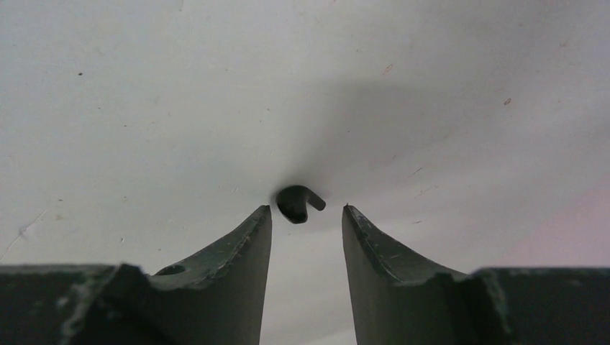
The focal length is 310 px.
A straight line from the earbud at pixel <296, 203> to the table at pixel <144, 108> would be 77 millimetres long.
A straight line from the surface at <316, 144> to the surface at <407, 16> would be 59 millimetres long.
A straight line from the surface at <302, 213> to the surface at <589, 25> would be 160 millimetres long.
